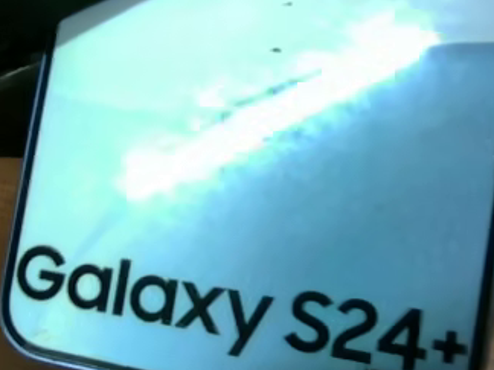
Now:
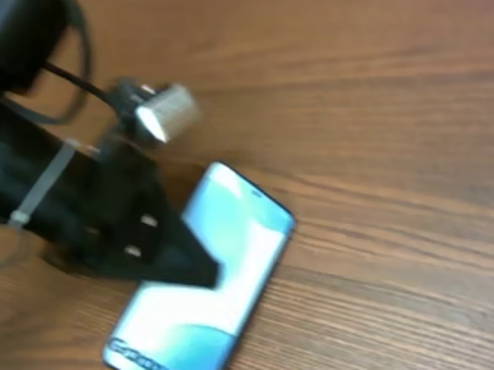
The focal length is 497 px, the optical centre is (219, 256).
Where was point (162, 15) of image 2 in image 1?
hidden
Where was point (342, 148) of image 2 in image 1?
out of view
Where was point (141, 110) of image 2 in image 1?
hidden
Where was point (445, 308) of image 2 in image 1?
out of view
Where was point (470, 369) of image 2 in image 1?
out of view
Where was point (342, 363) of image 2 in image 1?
out of view
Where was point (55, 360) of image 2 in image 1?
out of view
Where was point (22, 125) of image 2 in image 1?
moved
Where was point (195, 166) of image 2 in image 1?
hidden
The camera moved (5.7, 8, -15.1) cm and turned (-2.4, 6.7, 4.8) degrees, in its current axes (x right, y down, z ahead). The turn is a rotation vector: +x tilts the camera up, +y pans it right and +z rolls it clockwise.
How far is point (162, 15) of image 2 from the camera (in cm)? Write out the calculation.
Match in image 1: hidden, so can't triangulate
Estimated depth ≈ 48.4 cm
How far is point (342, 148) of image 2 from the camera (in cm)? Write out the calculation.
Match in image 1: out of view, so can't triangulate
Estimated depth ≈ 37.5 cm
